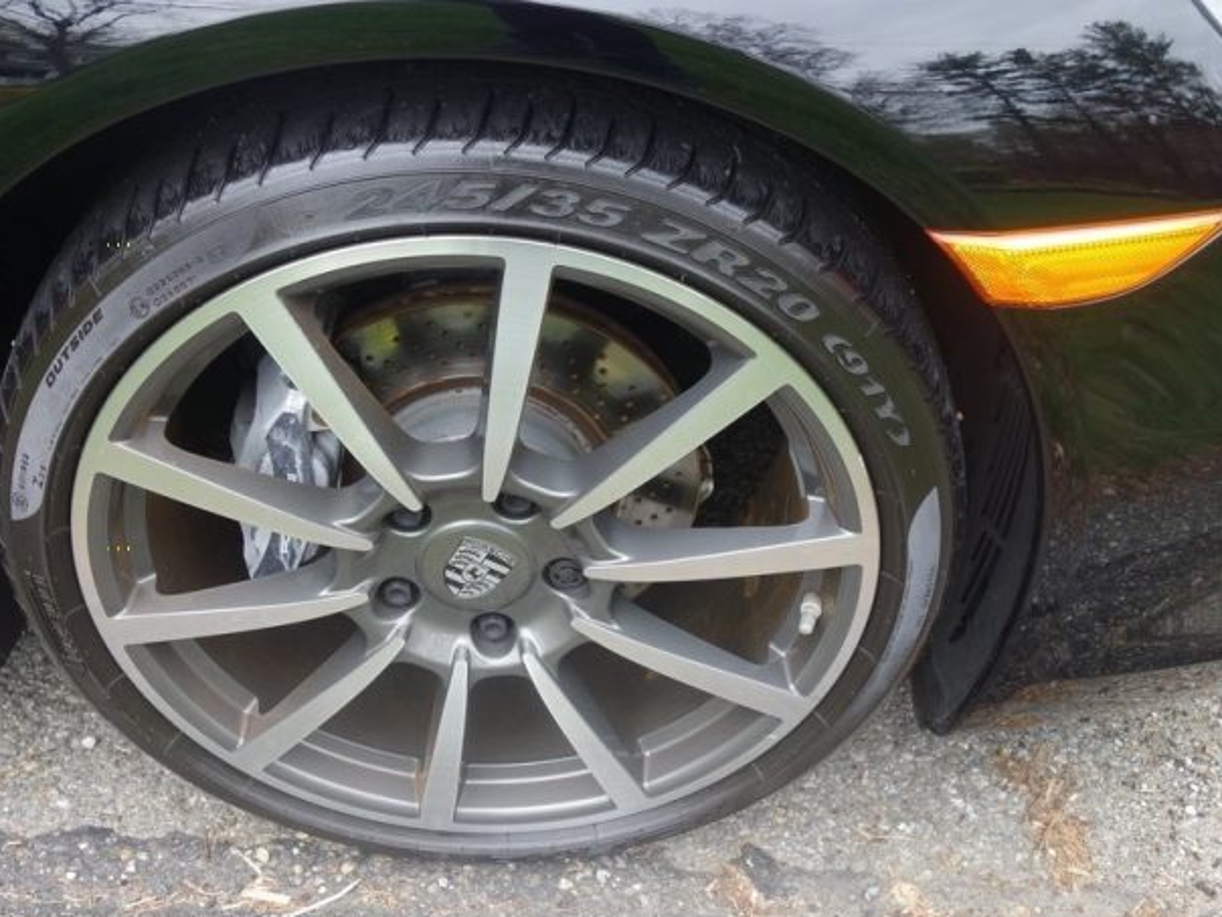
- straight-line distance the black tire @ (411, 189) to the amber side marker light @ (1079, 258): 41cm.
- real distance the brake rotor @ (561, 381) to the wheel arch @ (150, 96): 38cm.
